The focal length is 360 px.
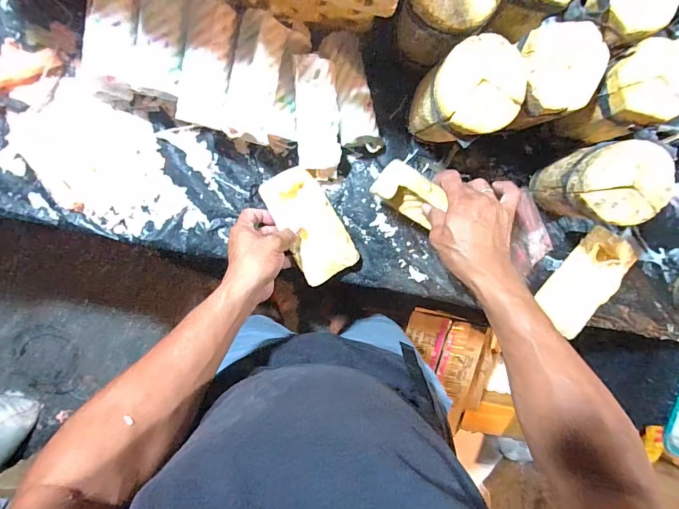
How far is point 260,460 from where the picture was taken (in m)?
0.23

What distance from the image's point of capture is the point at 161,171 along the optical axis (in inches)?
20.91

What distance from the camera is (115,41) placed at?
0.43 meters

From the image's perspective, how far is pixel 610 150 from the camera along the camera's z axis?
374 millimetres

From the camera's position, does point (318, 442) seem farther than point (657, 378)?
No

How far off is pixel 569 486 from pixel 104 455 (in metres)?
0.41

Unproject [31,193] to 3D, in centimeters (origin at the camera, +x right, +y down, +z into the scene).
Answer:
(-43.6, -8.6, 52.6)

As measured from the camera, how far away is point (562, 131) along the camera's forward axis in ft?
1.59

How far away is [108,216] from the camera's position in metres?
0.53

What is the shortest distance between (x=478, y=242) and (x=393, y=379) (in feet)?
0.62

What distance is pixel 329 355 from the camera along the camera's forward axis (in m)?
0.47

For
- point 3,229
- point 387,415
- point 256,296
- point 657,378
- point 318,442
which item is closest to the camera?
point 318,442

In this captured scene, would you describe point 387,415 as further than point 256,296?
No

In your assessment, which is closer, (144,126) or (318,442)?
(318,442)

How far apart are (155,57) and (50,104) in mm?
194

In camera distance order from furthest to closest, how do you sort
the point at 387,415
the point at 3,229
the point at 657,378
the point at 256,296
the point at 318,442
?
the point at 3,229
the point at 657,378
the point at 256,296
the point at 387,415
the point at 318,442

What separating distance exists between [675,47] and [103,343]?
162.8cm

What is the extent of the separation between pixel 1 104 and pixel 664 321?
1013 millimetres

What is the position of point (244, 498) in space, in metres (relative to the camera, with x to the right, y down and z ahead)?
(-0.056, 0.144, 0.210)

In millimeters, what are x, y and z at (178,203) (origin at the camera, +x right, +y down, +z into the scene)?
(-234, -74, 533)

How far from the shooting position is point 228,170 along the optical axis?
0.53 metres

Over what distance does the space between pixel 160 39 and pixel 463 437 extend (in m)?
1.41

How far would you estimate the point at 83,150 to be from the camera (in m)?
0.52
